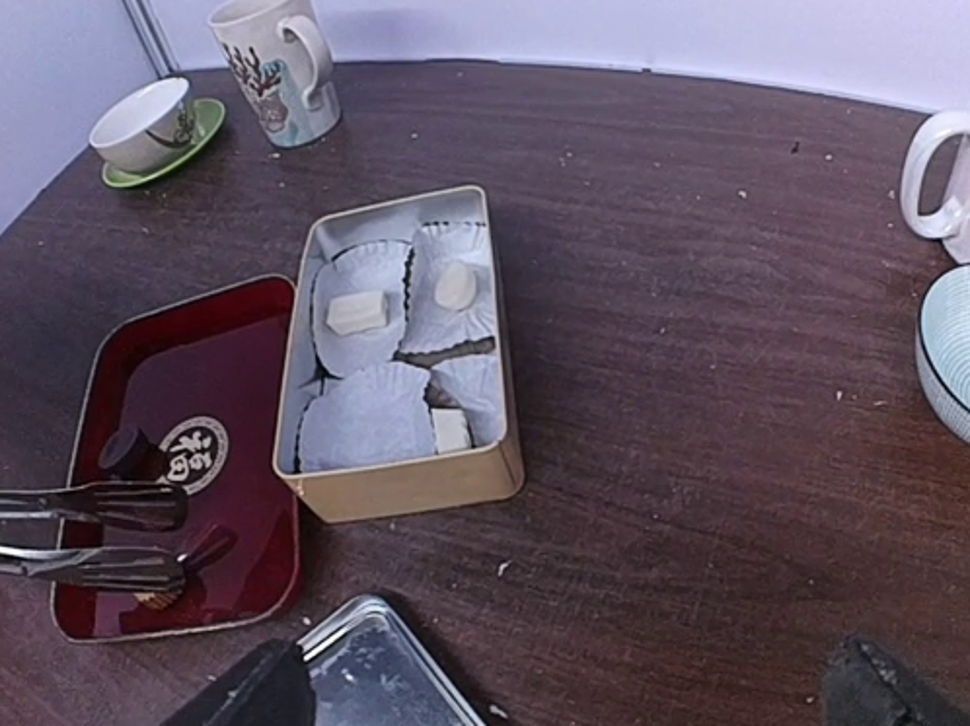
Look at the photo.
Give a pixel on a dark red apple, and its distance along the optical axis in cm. No dark red apple in this image.
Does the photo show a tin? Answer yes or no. Yes.
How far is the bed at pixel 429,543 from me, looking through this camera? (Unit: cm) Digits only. Not in the image.
